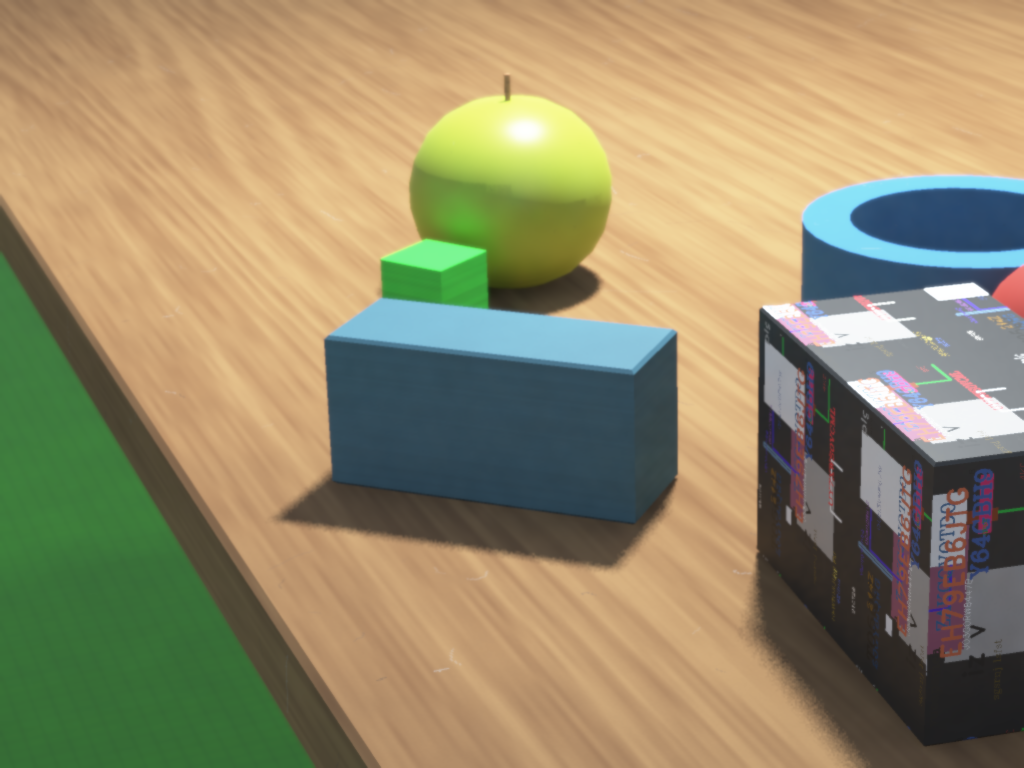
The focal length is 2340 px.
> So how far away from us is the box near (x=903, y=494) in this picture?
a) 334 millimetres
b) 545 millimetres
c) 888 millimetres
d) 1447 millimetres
b
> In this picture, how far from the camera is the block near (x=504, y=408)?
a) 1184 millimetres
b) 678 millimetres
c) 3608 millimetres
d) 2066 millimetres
b
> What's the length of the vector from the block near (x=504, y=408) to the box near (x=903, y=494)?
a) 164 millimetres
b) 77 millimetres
a
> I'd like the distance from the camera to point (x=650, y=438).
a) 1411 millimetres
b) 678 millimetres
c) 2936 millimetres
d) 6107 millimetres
b
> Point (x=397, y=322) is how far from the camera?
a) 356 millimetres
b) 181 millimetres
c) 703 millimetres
c
